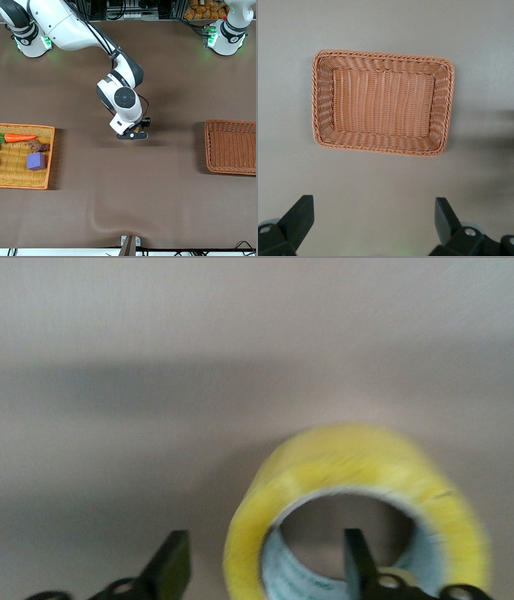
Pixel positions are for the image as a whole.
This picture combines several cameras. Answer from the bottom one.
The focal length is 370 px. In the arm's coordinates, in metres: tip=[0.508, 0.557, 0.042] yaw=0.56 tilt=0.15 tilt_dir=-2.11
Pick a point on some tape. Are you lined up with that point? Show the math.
Tape: at (347, 450)
Going straight down, the gripper lands at: (267, 542)
Error right in the picture ≈ 0.034 m
Error up in the picture ≈ 0.045 m
Picture right, in the arm's axes = (cos(yaw), sin(yaw)) = (cos(0.56), sin(0.56)) = (0.847, 0.531)
Picture up, in the arm's axes = (-sin(yaw), cos(yaw)) = (-0.531, 0.847)
Move = error right * picture right + error up * picture up = 0.034 * (0.847, 0.531) + 0.045 * (-0.531, 0.847) = (0.005, 0.056) m
New position = tip + move = (0.508, 0.557) + (0.005, 0.056) = (0.513, 0.613) m
Distance to move = sqrt(0.005^2 + 0.056^2) = 0.056 m
Lined up (within 0.02 m)? 0.056 >= 0.02, so no
